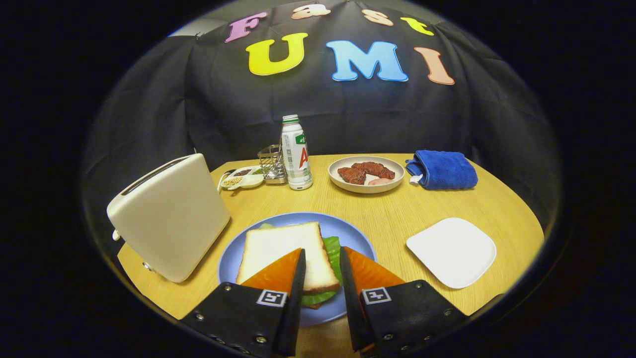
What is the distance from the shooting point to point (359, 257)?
0.115m

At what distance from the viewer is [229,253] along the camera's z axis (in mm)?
172

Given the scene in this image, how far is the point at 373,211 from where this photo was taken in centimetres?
30.6

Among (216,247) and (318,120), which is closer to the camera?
(216,247)

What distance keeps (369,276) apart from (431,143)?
2.553 ft

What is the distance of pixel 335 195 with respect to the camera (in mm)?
380

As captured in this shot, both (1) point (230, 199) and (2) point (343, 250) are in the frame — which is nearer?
(2) point (343, 250)

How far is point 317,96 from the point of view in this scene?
59.7 cm

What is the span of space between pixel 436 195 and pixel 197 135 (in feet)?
3.522

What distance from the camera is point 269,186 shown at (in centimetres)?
44.8

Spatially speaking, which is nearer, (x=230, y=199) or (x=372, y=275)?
(x=372, y=275)

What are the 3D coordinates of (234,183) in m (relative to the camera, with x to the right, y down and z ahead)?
(-0.262, 0.006, 0.424)

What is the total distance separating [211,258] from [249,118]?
0.664 meters

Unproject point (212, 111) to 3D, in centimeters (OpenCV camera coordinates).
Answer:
(-55.8, -40.6, 58.7)

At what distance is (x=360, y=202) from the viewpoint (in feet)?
1.117

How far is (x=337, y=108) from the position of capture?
2.032 feet

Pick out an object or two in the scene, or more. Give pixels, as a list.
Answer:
- bread slice (279,241)
- lettuce (332,248)

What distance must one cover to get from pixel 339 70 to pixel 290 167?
1.856 feet
